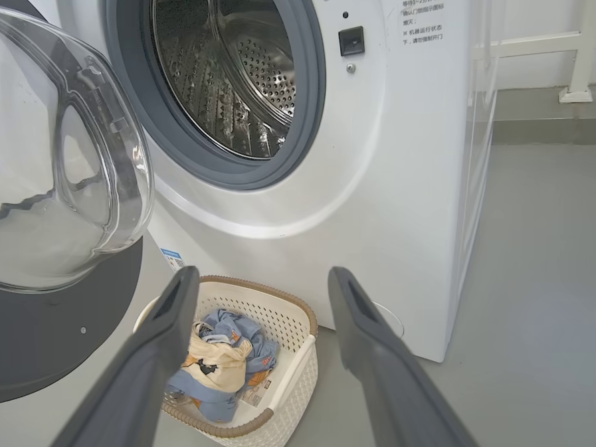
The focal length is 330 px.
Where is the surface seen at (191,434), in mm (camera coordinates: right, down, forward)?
(-155, 310, 455)

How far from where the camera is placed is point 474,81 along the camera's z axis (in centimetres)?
26.4

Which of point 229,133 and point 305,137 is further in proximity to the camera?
point 229,133

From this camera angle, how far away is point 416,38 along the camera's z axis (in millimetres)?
247

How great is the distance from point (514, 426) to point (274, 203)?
39.6 centimetres

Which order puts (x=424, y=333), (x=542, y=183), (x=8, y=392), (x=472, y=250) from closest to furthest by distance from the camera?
(x=8, y=392)
(x=424, y=333)
(x=472, y=250)
(x=542, y=183)

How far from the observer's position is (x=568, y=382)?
438 millimetres

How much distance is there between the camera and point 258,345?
517 millimetres

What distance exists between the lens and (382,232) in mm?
373

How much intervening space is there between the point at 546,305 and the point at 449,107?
0.427 meters

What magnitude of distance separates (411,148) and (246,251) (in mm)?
308

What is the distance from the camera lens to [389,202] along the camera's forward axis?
344 mm

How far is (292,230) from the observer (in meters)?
0.445

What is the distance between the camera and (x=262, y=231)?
1.585 feet

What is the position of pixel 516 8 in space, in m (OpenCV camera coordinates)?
(0.515, -0.509, 0.813)

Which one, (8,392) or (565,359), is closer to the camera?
(8,392)

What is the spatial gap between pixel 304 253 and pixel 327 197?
0.323 ft

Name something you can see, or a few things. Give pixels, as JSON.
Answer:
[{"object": "basket", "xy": [226, 428]}]
